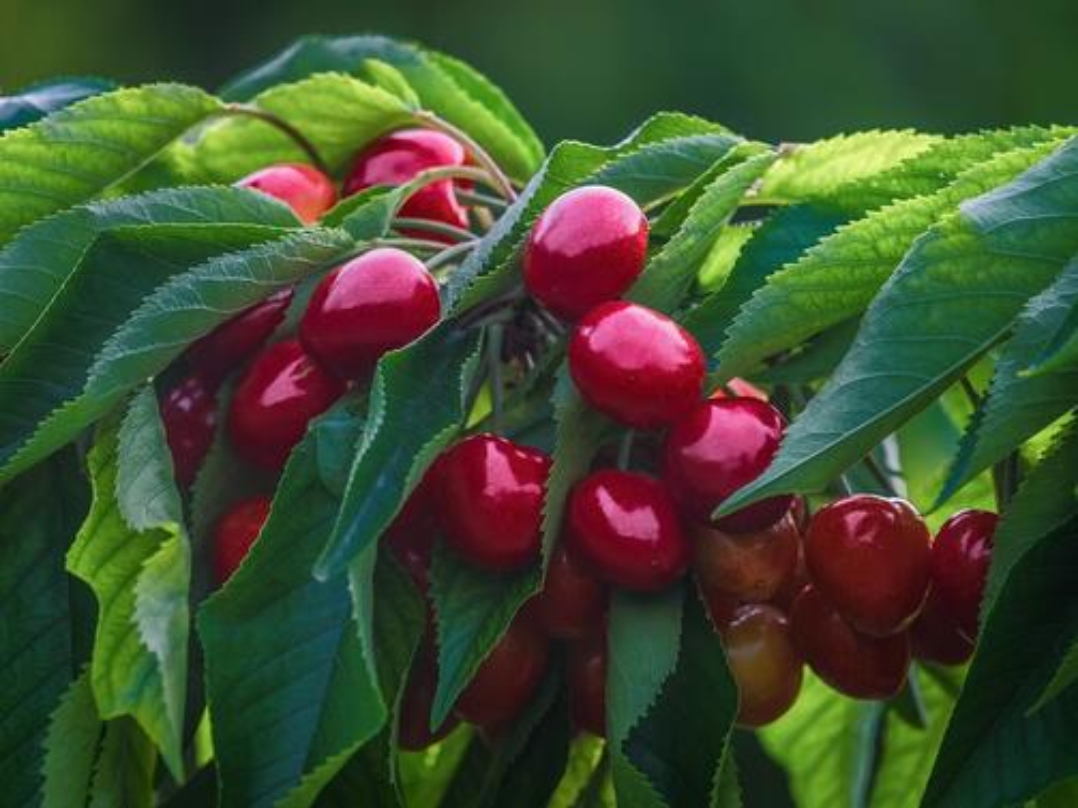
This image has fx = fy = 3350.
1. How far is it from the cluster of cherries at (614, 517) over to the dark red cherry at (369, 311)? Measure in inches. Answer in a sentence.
The distance is about 2.1 inches.
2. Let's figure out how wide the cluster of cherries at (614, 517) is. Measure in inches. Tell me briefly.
Roughly 5.1 inches.
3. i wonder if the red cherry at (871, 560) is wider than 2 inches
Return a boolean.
false
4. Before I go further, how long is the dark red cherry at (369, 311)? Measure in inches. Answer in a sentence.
I'd guess 0.9 inches.
